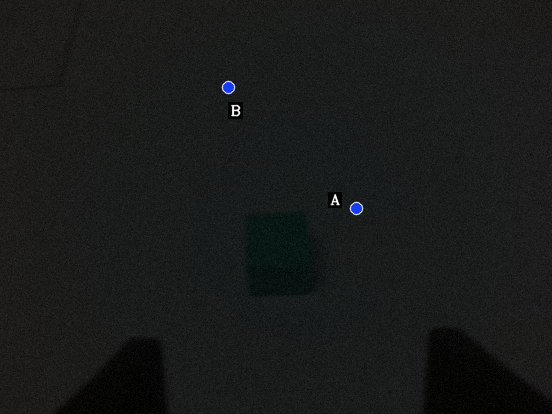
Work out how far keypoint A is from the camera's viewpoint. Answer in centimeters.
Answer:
40 centimeters.
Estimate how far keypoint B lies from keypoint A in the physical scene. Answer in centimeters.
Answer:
18 centimeters.
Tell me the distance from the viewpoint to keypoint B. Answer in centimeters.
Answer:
48 centimeters.
